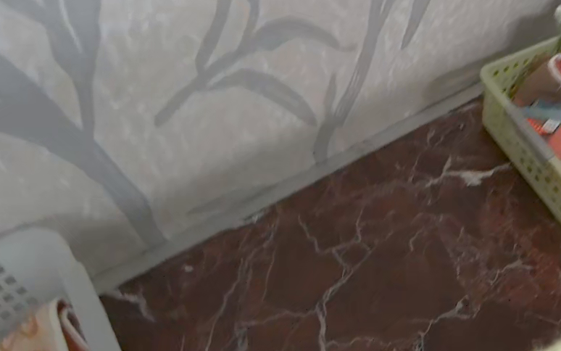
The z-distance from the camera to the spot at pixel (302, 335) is 49 centimeters.
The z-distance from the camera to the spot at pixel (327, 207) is 57 centimeters.
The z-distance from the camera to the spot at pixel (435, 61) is 61 centimeters.
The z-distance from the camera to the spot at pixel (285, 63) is 53 centimeters.
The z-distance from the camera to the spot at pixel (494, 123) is 56 centimeters.
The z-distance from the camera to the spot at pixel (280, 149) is 60 centimeters.
